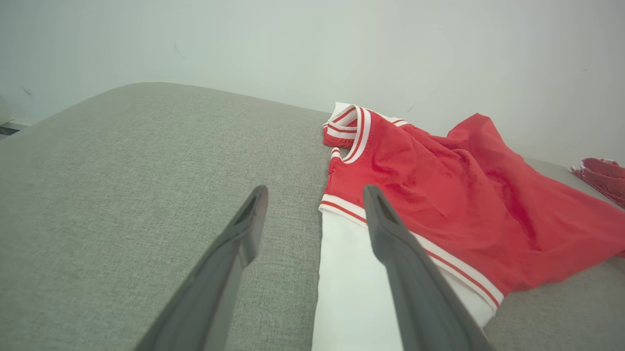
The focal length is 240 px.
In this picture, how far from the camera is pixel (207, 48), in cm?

55.2 cm

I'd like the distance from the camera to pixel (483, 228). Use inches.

8.9 in

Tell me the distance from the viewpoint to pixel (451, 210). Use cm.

25.5 cm

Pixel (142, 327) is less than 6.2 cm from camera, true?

No

